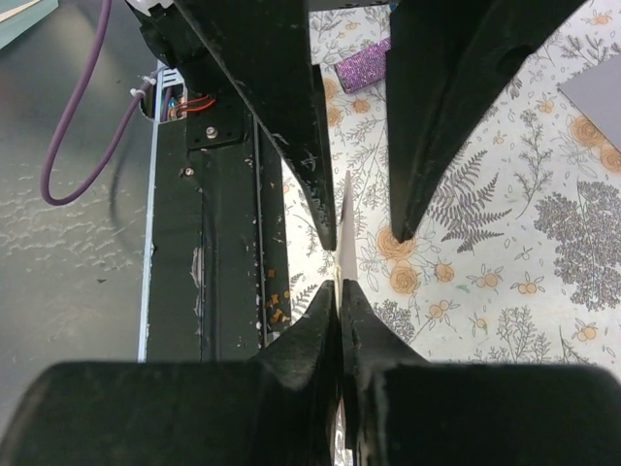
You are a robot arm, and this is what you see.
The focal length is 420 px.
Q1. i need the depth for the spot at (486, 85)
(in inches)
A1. I'd estimate 3.7in.

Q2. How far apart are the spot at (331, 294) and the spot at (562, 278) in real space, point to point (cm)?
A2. Approximately 33.9cm.

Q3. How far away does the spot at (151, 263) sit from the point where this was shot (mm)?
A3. Depth: 472mm.

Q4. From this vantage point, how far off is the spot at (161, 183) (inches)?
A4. The depth is 20.0in.

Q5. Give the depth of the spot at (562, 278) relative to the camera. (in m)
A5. Looks like 0.374m.

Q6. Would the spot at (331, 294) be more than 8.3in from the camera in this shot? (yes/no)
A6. no

